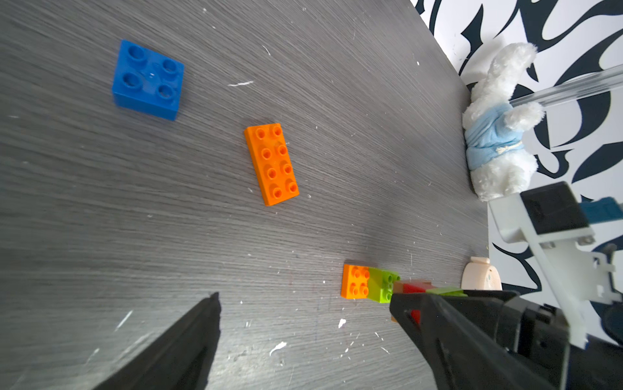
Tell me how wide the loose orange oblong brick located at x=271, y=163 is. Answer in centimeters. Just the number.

3.4

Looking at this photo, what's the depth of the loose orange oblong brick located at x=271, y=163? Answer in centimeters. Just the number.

18.7

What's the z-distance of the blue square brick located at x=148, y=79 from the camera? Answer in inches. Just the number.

5.1

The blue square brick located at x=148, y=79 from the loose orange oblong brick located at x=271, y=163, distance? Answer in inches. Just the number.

3.7

